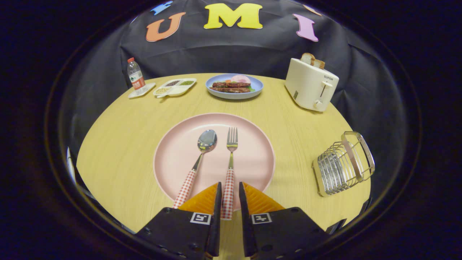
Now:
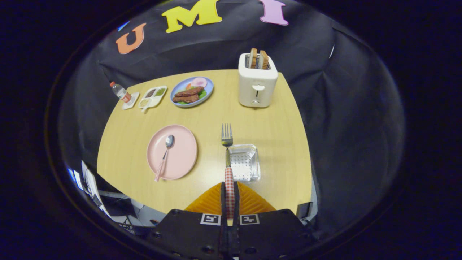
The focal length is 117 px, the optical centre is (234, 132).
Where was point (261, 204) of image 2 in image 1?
on the gripper
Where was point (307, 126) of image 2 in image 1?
hidden
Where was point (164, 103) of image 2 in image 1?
[194, 93]
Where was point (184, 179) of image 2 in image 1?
hidden
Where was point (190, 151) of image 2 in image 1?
[252, 157]
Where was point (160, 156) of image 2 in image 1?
[182, 165]
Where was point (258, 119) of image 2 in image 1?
[320, 123]
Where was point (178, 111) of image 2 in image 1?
[218, 103]
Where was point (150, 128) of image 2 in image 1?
[166, 119]
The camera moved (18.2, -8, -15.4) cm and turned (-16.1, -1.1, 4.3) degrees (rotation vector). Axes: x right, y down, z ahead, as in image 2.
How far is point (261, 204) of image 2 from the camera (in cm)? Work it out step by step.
Match in image 1: it moves with the camera, so can't triangulate
Depth by eye ≈ 8.2 cm
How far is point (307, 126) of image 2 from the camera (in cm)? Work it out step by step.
Match in image 1: hidden, so can't triangulate
Depth by eye ≈ 88.8 cm
